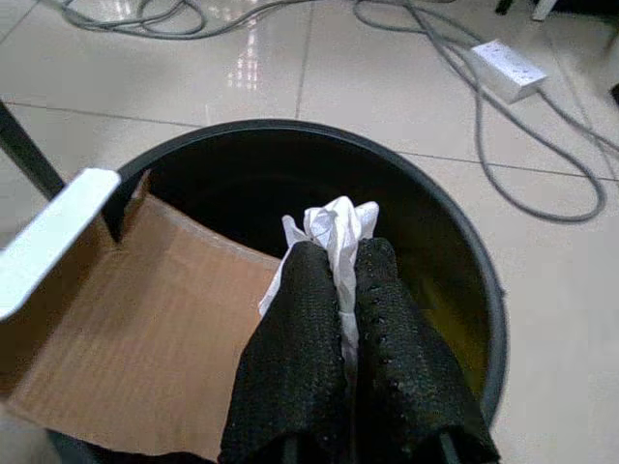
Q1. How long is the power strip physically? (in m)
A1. about 0.150 m

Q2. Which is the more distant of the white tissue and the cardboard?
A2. the cardboard

